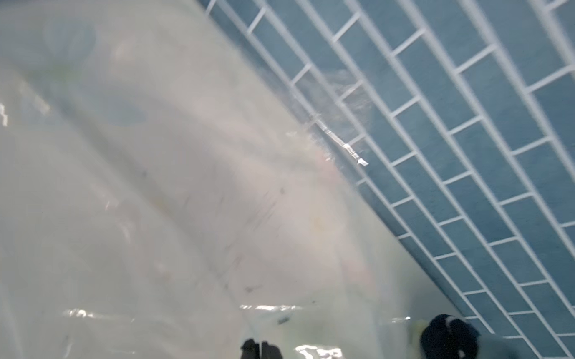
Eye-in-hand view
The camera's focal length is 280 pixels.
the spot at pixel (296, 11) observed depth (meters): 0.358
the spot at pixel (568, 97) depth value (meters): 0.321
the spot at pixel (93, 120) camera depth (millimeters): 204
